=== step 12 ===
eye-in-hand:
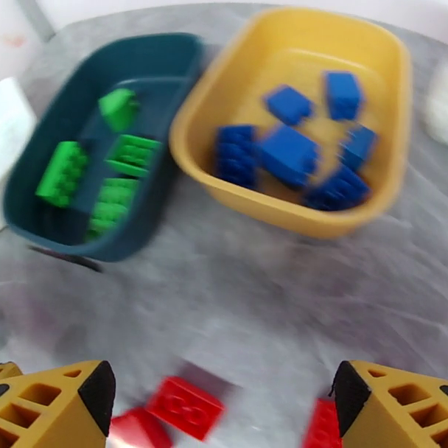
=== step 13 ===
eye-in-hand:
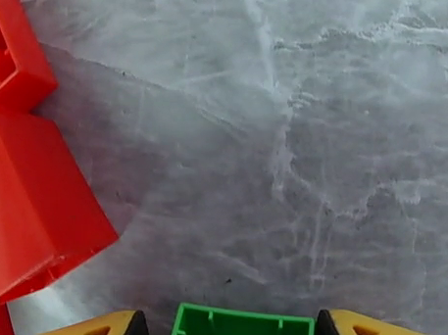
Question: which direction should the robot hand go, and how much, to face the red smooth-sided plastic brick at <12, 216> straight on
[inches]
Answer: 1.8 inches to the left / 1.3 inches up

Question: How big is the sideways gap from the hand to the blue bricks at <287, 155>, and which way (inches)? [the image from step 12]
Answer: 1.9 inches to the right

